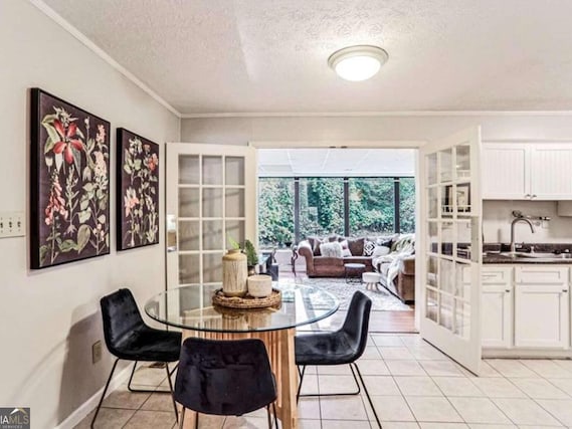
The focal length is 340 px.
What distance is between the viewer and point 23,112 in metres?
1.62

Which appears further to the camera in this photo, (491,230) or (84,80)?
(491,230)

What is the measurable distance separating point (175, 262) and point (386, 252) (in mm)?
5007

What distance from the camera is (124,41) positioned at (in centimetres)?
210

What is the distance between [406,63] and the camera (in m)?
2.37

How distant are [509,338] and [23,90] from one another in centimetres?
383

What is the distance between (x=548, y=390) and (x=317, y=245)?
205 inches

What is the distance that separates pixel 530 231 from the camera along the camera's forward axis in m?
3.50

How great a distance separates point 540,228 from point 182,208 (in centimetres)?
367

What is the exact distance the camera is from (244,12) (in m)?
1.77

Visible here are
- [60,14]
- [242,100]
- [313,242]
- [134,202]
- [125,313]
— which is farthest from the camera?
[313,242]

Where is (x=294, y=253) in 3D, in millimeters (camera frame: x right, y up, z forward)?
(181, -875, 7601)

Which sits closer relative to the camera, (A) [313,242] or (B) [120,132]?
(B) [120,132]

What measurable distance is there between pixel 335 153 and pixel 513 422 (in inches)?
167

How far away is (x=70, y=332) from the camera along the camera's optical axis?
1.96 meters

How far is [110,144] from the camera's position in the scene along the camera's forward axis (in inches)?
91.4

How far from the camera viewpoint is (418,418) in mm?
2109

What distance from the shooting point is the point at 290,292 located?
2.35m

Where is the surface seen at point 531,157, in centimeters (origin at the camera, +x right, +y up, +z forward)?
(238, 56, 330)

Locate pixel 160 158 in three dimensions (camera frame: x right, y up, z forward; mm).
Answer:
(-1171, 524, 3185)

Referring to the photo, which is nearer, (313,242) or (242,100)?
(242,100)

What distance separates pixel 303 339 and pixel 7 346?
1539mm

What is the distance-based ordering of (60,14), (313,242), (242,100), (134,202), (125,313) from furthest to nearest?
1. (313,242)
2. (242,100)
3. (134,202)
4. (125,313)
5. (60,14)
